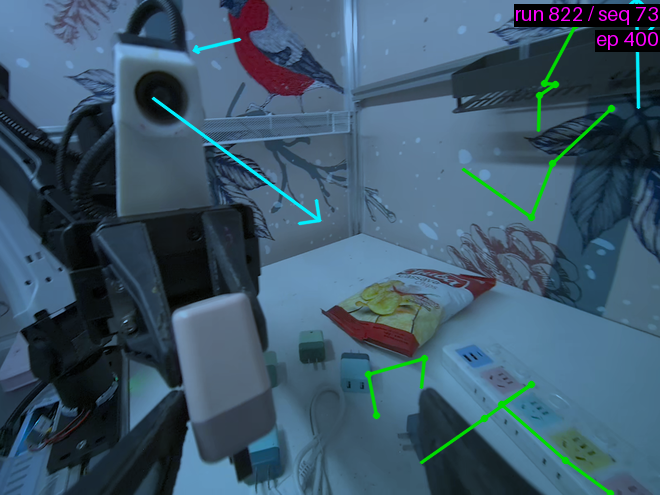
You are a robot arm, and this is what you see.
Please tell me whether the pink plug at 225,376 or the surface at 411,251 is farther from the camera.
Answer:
the surface at 411,251
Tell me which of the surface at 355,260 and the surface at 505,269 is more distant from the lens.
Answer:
the surface at 355,260
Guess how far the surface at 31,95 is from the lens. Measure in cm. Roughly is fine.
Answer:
about 47 cm
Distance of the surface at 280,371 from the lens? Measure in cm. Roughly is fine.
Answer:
about 43 cm
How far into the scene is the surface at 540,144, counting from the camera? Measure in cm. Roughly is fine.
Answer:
about 57 cm
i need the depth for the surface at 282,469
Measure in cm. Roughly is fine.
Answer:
about 30 cm
